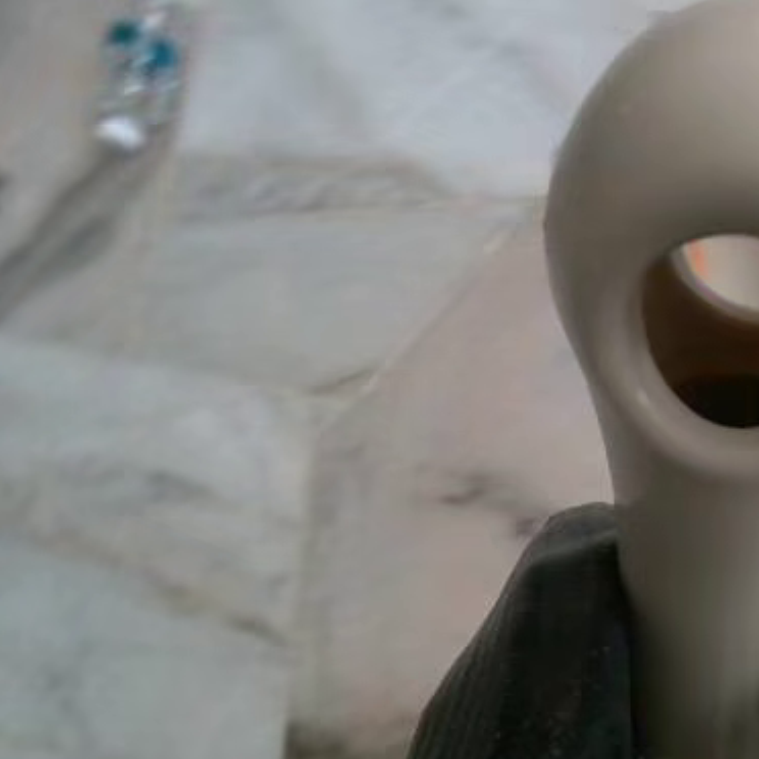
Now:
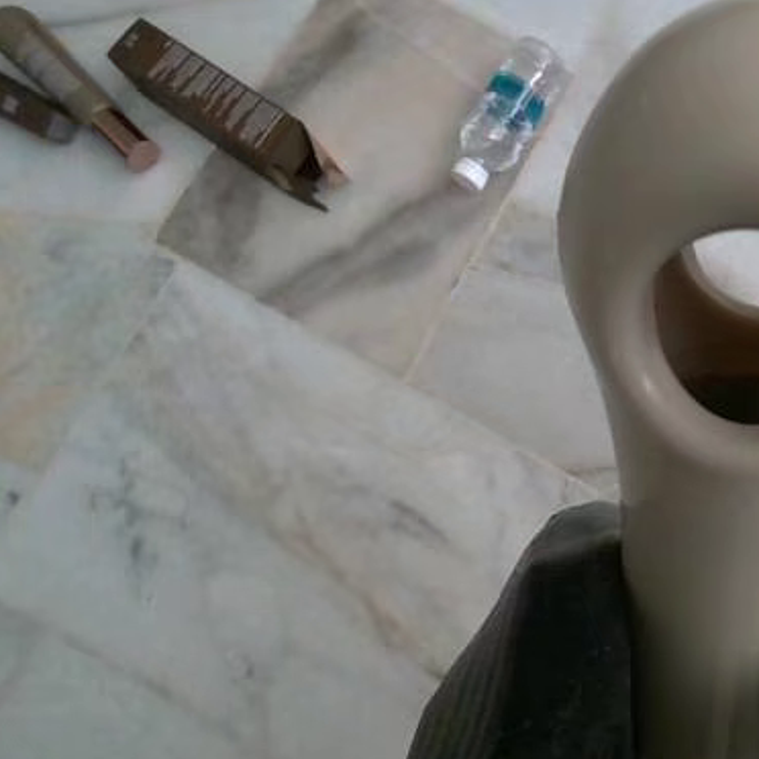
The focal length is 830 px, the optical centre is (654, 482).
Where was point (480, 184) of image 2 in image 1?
[133, 141]
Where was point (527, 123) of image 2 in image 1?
[165, 70]
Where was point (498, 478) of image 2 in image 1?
[245, 421]
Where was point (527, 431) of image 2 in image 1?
[259, 368]
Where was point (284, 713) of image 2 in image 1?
[101, 708]
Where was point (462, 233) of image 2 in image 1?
[138, 197]
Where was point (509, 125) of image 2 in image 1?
[146, 76]
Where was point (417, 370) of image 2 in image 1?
[134, 342]
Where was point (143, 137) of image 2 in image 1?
out of view
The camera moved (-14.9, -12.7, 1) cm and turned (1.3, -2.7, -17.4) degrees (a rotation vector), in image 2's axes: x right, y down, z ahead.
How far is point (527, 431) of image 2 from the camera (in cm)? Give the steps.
Match in image 1: (259, 368)
Lens distortion: small
Without the rotation = (259, 368) rotated by (-1.3, 2.7, 17.4) degrees = (355, 285)
Parallax in x = 355 - 527 = -172 px
Pixels from centre = 355 - 654 = -299 px
Depth = (focal length · move right - pixels from centre · move ahead) / parallax = (830 · (-14.9) - (-299) · 1) / (-172) = (-12367 - (-299)) / (-172) = -12068 / (-172) = 70.2 cm
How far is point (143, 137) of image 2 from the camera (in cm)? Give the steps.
Match in image 1: out of view, so can't triangulate
Depth by eye ≈ 70.2 cm
